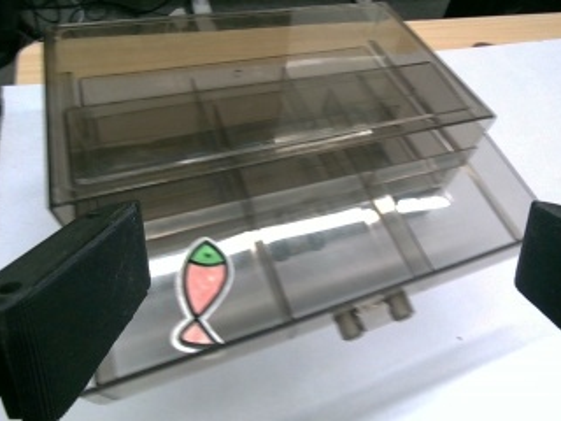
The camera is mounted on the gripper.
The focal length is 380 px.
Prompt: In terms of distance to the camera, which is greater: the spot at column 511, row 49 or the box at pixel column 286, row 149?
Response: The spot at column 511, row 49

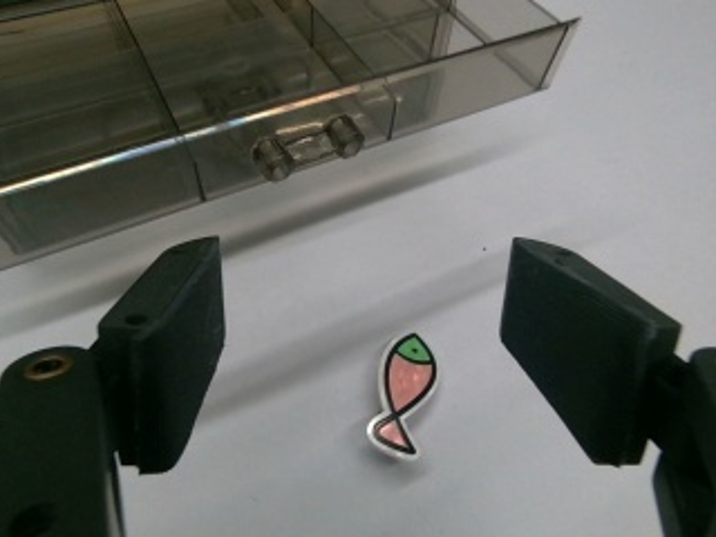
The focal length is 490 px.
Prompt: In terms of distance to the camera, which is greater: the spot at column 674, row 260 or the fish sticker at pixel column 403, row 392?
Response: The spot at column 674, row 260

